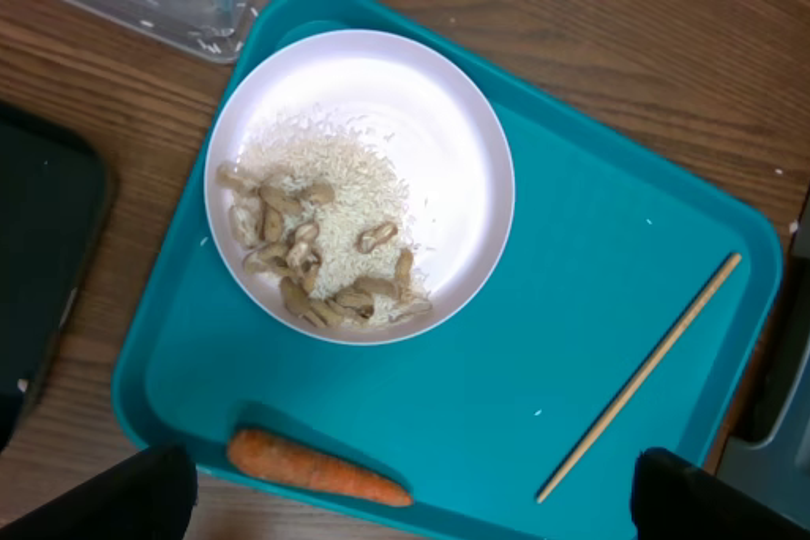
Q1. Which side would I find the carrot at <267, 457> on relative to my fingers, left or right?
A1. left

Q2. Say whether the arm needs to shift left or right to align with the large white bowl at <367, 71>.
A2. left

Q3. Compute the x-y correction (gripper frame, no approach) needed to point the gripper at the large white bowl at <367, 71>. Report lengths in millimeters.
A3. 29 millimeters to the left, then 52 millimeters up

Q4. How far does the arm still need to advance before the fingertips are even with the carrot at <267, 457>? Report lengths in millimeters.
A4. around 161 millimeters

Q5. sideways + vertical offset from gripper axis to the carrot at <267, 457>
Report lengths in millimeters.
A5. 88 millimeters to the left, then 156 millimeters down

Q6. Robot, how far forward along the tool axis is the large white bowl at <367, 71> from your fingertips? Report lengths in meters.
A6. around 0.264 meters

